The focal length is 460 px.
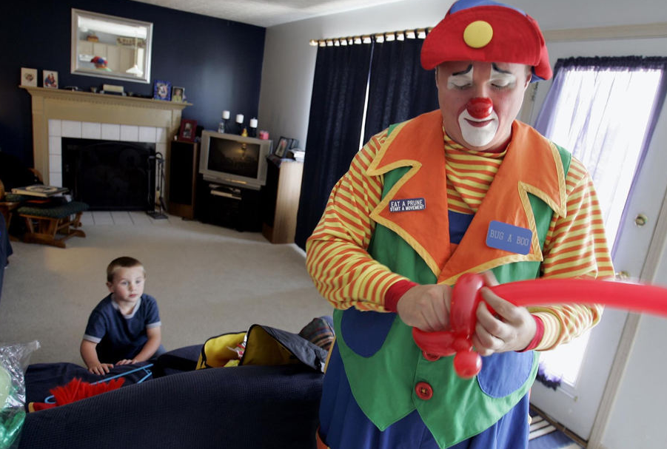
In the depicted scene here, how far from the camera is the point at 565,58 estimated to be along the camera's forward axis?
2443 mm

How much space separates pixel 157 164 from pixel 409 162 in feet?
17.9

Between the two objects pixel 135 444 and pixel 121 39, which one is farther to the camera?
pixel 121 39

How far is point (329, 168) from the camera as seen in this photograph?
14.3 feet

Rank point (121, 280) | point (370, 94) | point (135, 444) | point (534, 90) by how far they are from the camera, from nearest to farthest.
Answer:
point (135, 444), point (121, 280), point (534, 90), point (370, 94)

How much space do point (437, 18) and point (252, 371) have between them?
9.82ft

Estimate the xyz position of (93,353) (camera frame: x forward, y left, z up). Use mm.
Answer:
(1929, 995, -534)

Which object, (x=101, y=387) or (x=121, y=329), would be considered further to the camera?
(x=121, y=329)

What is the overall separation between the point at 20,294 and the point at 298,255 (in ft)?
8.06

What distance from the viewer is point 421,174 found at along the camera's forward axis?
802mm

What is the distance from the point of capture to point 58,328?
2.82 metres

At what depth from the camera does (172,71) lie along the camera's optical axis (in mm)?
5684

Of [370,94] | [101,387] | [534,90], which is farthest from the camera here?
[370,94]

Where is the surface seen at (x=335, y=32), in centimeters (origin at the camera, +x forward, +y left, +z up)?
(463, -2, 192)

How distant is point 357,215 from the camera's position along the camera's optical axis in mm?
828

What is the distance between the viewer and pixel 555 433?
2423 millimetres

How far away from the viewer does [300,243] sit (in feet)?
16.3

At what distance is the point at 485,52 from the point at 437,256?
0.33 metres

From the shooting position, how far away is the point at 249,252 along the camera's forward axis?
474cm

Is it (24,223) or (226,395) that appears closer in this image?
(226,395)

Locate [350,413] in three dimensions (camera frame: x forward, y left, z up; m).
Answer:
(0.84, -0.03, -0.34)

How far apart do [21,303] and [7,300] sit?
0.34 feet

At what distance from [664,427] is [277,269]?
3091mm
